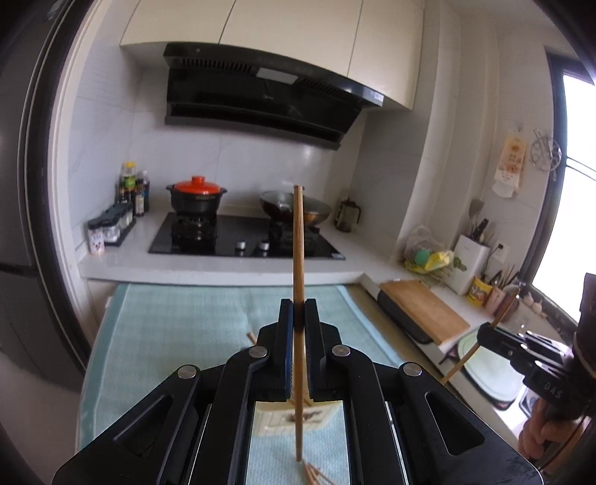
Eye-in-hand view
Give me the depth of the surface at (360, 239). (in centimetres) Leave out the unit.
121.2
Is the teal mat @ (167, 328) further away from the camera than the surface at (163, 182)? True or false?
False.
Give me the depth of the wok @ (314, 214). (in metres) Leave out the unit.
0.907
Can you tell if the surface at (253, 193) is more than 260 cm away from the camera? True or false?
False.
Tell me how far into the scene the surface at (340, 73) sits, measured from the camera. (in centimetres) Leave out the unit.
68.8
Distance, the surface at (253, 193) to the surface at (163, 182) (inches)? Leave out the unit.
19.0
